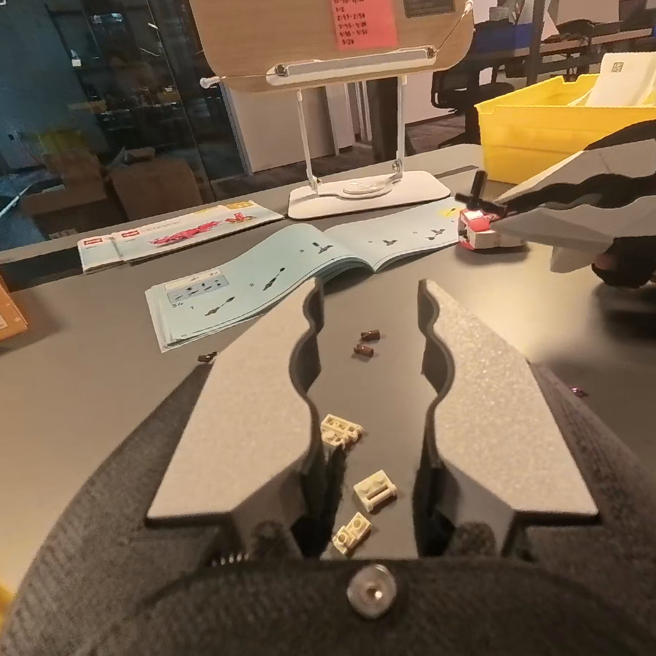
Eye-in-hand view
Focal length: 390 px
The range from the camera to the spot at pixel (65, 144) is 4.23m.
The distance between the camera and the spot at pixel (86, 31) comes out to 3.88m.
Measured from the camera, the spot at pixel (105, 160) is 4.16m away.
From the lens, the spot at pixel (252, 91) is about 0.48m away.
From where the picture was taken, the spot at pixel (122, 79) is about 4.05m away.
Between the spot at pixel (146, 277) and the spot at pixel (221, 178), the object deeper in the scene is the spot at pixel (221, 178).
Measured in 3D, the distance from the spot at pixel (221, 178) to the spot at pixel (122, 79) is 1.32m.
